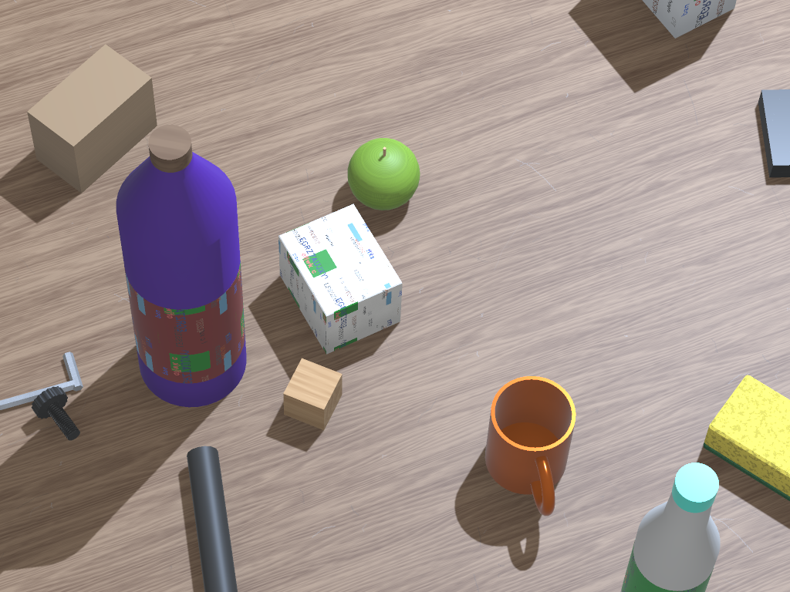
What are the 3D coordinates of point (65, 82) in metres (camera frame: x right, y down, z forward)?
(-0.278, -0.181, 1.885)

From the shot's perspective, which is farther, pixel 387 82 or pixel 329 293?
pixel 387 82

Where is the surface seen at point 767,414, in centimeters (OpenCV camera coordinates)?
(29.6, 9.4, 177.6)

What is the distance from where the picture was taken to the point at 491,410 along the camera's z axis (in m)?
1.727

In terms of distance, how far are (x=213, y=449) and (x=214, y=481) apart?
0.030 m

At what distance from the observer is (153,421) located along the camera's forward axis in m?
1.800

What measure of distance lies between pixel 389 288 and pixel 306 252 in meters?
0.075

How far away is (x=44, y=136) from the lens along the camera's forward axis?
187.9 cm

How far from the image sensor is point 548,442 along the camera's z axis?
5.887ft

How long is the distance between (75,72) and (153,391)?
288 mm

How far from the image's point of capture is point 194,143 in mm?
1941

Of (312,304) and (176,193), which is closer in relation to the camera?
(176,193)

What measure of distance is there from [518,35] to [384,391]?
385 millimetres

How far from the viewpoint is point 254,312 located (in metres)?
1.855

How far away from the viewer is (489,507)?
1.768 meters

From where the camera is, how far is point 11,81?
197.0cm
